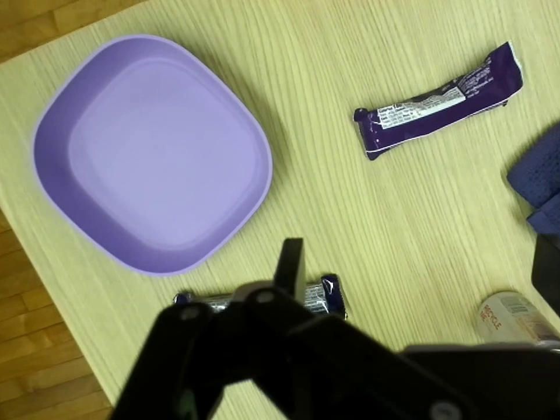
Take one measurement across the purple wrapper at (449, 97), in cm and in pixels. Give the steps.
True size ≈ 14.4 cm
Edge pixels: (362, 137), (520, 66)
Size in pixels = √((520 - 362)² + (137 - 66)²) = 173 px
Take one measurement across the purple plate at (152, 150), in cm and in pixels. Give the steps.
True size ≈ 18.4 cm
Edge pixels: (69, 79), (233, 233)
Size in pixels = √((233 - 69)² + (233 - 79)²) = 225 px
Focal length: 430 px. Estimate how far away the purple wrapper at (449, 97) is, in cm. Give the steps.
Depth = focal length · true size / size in pixels = 430 · 14.4 / 173 = 35.8 cm
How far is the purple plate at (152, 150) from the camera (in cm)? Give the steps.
Depth = focal length · true size / size in pixels = 430 · 18.4 / 225 = 35.2 cm
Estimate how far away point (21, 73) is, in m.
0.377
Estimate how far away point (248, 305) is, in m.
0.109
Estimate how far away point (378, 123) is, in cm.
36.0
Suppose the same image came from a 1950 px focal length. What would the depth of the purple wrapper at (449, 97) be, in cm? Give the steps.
Depth = focal length · true size / size in pixels = 1950 · 14.4 / 173 = 162.3 cm
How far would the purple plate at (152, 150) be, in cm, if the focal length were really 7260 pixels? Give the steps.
Depth = focal length · true size / size in pixels = 7260 · 18.4 / 225 = 593.7 cm
